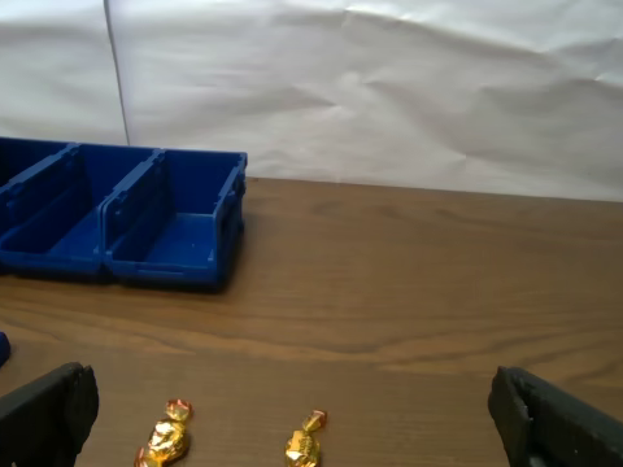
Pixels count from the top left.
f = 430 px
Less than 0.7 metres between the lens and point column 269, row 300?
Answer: Yes
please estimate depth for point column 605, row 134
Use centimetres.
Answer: 57.1 centimetres
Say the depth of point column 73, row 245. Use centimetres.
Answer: 43.2 centimetres
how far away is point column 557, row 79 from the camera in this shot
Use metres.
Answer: 0.537 metres
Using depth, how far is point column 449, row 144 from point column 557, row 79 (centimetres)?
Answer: 14.5 centimetres
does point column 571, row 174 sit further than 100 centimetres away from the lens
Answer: No
